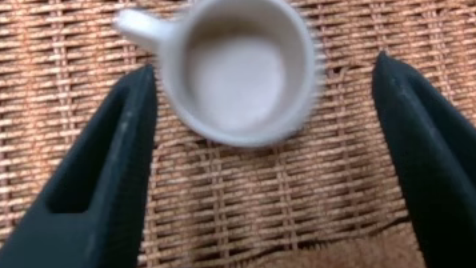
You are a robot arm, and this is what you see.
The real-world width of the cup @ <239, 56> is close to 5.4 centimetres.
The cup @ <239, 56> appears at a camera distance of 17.2 centimetres.
